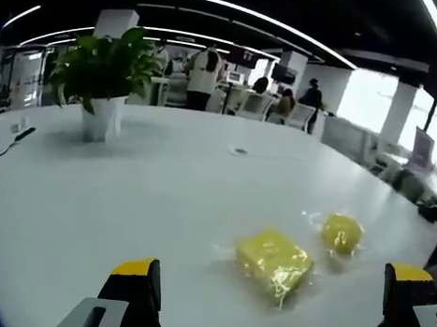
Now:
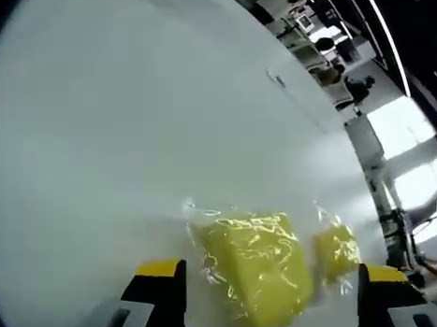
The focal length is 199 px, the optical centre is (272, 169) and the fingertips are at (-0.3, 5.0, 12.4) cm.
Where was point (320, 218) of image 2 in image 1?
[311, 223]
